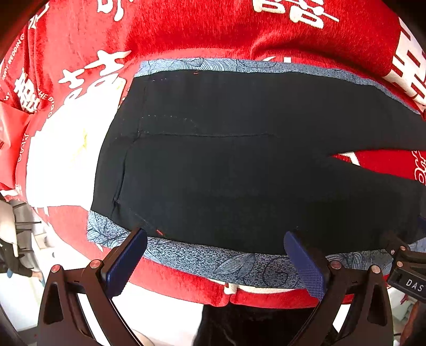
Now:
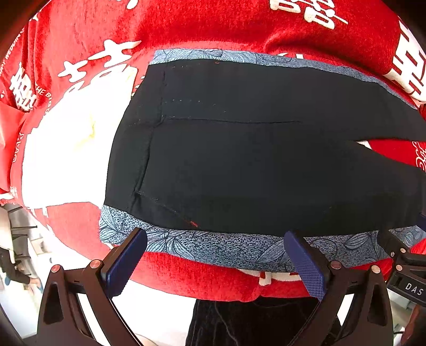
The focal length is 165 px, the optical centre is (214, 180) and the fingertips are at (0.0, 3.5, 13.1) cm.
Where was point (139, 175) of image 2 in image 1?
[117, 186]
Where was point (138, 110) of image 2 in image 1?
[121, 124]
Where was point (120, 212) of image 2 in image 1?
[103, 217]
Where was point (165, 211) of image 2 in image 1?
[137, 219]
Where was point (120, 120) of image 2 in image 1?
[106, 132]
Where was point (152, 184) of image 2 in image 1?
[129, 195]
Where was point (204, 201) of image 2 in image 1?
[169, 212]
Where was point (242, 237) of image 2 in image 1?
[199, 249]
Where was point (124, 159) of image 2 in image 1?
[107, 170]
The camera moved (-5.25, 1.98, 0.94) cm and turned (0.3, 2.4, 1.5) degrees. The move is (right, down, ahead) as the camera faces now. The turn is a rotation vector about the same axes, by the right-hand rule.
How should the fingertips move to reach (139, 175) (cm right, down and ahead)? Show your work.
Match in image 1: (117, 186)
Lens distortion: too large to triangulate
Depth by eye ~ 19.2 cm
Right of the camera ~ -9.4 cm
Down from the camera ~ -0.6 cm
Offset = (right, down, depth) - fingertips = (-9.4, -0.6, 19.2) - (0.0, 3.5, 13.1) = (-9.4, -4.1, 6.1) cm
Is that point where the fingertips would close? no
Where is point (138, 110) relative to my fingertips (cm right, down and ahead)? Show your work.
Match in image 1: (121, 124)
Lens distortion: too large to triangulate
Depth by eye ~ 21.8 cm
Right of the camera ~ -11.7 cm
Down from the camera ~ -10.7 cm
Offset = (right, down, depth) - fingertips = (-11.7, -10.7, 21.8) - (0.0, 3.5, 13.1) = (-11.7, -14.2, 8.7) cm
Is that point where the fingertips would close? no
